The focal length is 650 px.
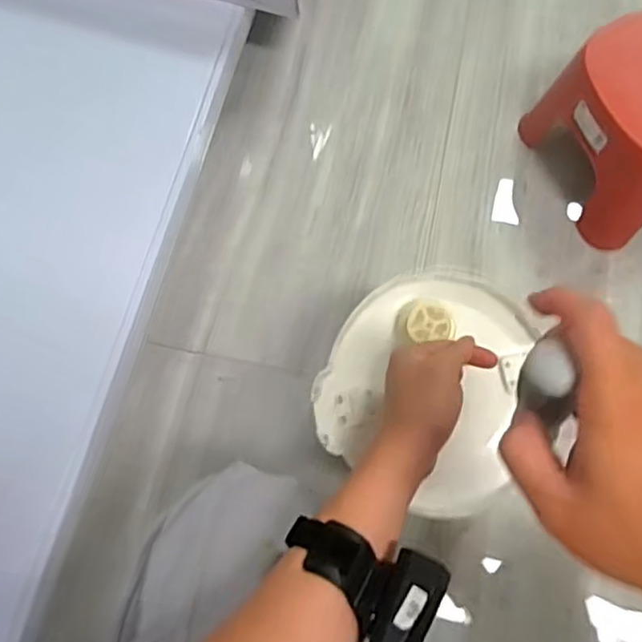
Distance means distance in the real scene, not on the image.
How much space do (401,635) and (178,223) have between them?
1.731 feet

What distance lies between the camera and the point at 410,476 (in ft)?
1.601

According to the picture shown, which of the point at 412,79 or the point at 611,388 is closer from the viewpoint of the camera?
the point at 611,388

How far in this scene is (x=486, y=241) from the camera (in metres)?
0.881

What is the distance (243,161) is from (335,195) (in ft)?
0.472

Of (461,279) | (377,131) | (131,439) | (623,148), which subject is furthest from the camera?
(377,131)

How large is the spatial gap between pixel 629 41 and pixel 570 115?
4.31 inches

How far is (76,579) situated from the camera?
0.801 metres

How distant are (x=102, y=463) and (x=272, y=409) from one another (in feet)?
0.673

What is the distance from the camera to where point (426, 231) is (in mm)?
889

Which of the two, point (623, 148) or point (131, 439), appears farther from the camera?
point (131, 439)

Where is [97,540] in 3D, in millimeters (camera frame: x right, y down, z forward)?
(-254, 243, 809)

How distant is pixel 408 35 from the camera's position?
96.7 cm

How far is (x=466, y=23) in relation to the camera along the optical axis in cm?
97.4

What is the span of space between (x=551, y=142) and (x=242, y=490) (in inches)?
25.49

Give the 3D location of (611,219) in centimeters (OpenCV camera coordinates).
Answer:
(37.3, -13.2, 79.9)

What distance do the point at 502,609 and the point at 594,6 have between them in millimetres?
894

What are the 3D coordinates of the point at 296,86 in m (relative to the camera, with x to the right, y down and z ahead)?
(-0.037, -0.364, 0.956)

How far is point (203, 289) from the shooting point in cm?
87.6

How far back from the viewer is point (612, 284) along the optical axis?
0.866m

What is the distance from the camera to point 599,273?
2.851 feet

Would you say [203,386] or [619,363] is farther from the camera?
[203,386]

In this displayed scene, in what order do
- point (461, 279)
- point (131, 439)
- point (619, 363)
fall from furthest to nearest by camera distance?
point (131, 439) → point (461, 279) → point (619, 363)
